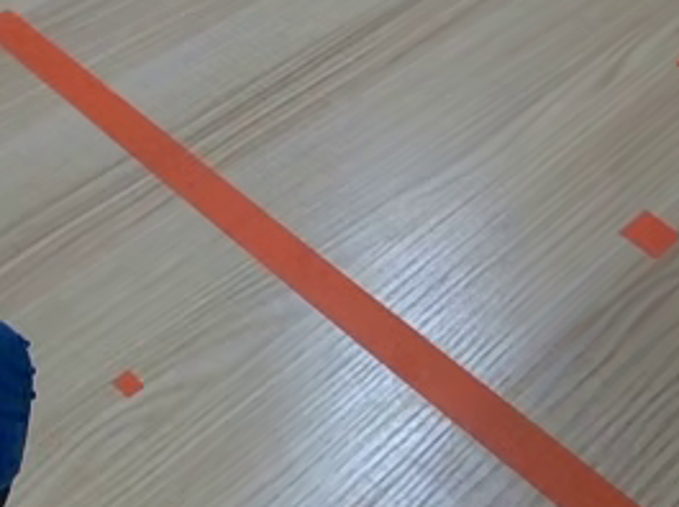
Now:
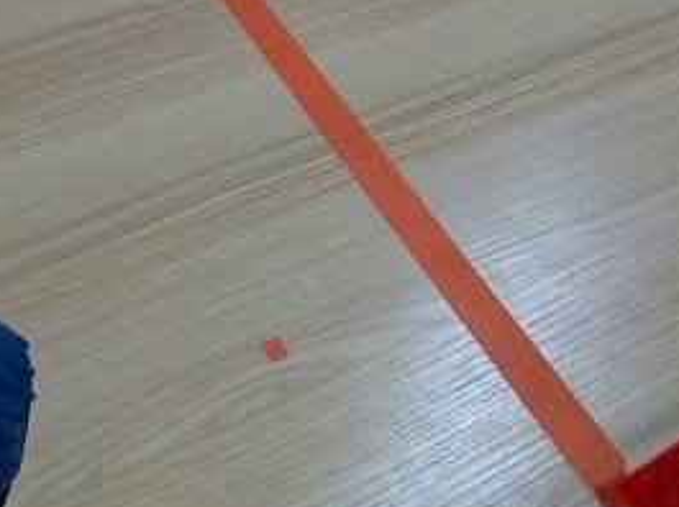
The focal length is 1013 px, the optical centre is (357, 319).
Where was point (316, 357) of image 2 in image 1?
[173, 381]
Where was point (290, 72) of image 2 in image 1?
[90, 105]
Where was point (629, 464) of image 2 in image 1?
[519, 411]
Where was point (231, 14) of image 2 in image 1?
[17, 60]
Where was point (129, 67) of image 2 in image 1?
out of view
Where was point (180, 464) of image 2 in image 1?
out of view
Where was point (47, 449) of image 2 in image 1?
out of view
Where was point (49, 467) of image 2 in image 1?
out of view
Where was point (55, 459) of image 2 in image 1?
out of view
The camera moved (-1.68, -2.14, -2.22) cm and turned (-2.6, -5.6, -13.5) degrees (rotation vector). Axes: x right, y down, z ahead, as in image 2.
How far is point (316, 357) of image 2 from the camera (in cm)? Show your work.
In image 1: (173, 381)
Lens distortion: small
Corrected for the turn = (173, 381) rotated by (2.6, 5.6, 13.5) degrees = (269, 302)
Parallax in y = 302 - 357 = -55 px
Pixels from centre = 302 - 319 = -17 px
Depth = (focal length * move down - pixels from centre * move ahead) / parallax = (1013 * (-2.14) - (-17) * (-2.22)) / (-55) = (-2167.82 - 37.74) / (-55) = -2205.56 / (-55) = 40.1 cm
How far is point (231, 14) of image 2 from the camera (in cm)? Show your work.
In image 1: (17, 60)
Lens distortion: small
Corrected for the turn = (17, 60) rotated by (2.6, 5.6, 13.5) degrees = (193, -43)
Parallax in y = -43 - 14 = -57 px
Pixels from centre = -43 - 319 = -362 px
Depth = (focal length * move down - pixels from centre * move ahead) / parallax = (1013 * (-2.14) - (-362) * (-2.22)) / (-57) = (-2167.82 - 803.64) / (-57) = -2971.46 / (-57) = 52.1 cm
